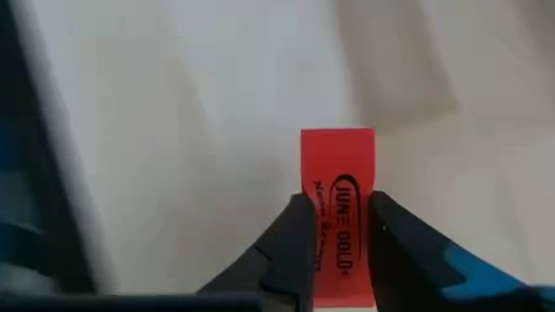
(1) The spot at pixel (467, 31) further away than the spot at pixel (86, 117)?
Solution: No.
(2) distance from camera to the spot at pixel (357, 36) (metres)?
Solution: 0.125m.
(3) Next: the spot at pixel (495, 220) or the spot at pixel (83, 136), which is closer to the camera?
Solution: The spot at pixel (495, 220).
(4) Estimate the distance that separates the spot at pixel (51, 141) and the spot at pixel (162, 3). Use metres.
Solution: 0.062m.
